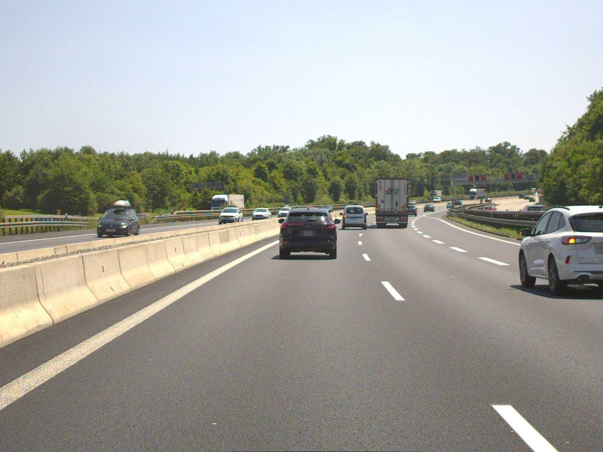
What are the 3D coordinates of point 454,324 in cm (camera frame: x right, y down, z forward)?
(205, 131, 1725)

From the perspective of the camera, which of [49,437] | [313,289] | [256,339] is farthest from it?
[313,289]

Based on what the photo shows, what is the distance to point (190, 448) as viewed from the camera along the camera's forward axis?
26.7 feet

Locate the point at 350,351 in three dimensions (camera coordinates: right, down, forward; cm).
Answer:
(52, 133, 1374)

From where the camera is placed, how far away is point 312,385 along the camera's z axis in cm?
1119

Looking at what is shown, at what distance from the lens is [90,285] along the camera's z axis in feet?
64.5

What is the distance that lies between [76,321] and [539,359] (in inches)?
259

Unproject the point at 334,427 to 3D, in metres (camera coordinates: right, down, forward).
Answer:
(0.23, 1.41, 9.12)

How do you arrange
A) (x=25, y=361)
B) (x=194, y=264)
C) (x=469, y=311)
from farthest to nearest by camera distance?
1. (x=194, y=264)
2. (x=469, y=311)
3. (x=25, y=361)

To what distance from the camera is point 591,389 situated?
431 inches

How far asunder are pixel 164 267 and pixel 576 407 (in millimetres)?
18311

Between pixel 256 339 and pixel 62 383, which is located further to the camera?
pixel 256 339

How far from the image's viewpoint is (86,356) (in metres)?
13.2

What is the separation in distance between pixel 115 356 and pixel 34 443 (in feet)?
16.4

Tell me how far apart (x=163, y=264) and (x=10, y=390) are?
56.6 ft

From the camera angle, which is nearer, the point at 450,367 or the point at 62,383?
the point at 62,383

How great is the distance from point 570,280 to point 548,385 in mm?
12268

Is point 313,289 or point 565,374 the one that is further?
point 313,289

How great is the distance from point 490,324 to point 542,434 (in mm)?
8546

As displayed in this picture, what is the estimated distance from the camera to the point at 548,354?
13767mm

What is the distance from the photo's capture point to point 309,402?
404 inches

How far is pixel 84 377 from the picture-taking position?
38.2 feet

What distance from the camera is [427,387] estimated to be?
11038mm
